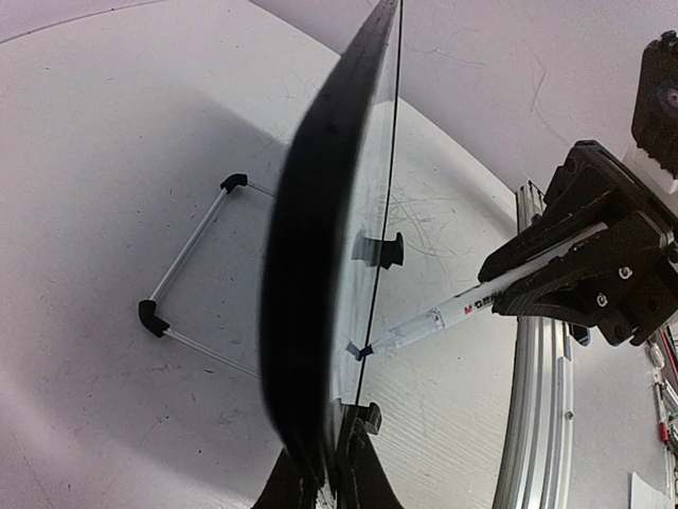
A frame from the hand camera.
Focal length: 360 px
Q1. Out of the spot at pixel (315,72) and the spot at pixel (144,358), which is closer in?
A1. spot at pixel (144,358)

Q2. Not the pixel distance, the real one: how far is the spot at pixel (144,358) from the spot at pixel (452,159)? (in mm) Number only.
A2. 551

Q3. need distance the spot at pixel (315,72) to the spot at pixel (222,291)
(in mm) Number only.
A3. 419

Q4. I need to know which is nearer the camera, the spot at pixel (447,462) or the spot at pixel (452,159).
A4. spot at pixel (447,462)

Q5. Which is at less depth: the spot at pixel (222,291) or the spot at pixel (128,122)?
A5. spot at pixel (222,291)

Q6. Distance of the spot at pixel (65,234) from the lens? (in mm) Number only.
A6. 208

